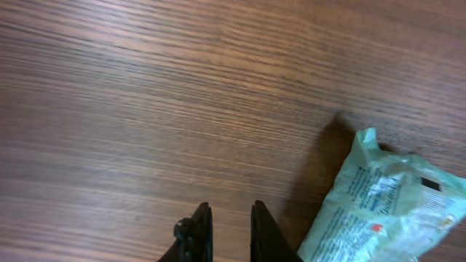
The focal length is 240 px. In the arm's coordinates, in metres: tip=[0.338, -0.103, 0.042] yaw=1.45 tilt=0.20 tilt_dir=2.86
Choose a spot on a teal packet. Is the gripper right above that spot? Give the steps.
Teal packet: pixel (394, 207)
Where the gripper would land: (229, 162)
Offset right in the image ≈ 0.086 m
Offset up in the image ≈ -0.012 m
Image right, in the arm's axes = (cos(yaw), sin(yaw)) = (cos(1.45), sin(1.45)) = (0.121, 0.993)
Image up, in the arm's axes = (-sin(yaw), cos(yaw)) = (-0.993, 0.121)
Move = offset right × image right + offset up × image up = 0.086 × (0.121, 0.993) + (-0.012) × (-0.993, 0.121) = (0.022, 0.084) m
New position = tip + move = (0.338, -0.103) + (0.022, 0.084) = (0.360, -0.019) m
Distance to move = √(0.022² + 0.084²) = 0.087 m
Lined up (within 0.02 m)? 0.087 ≥ 0.02, so no
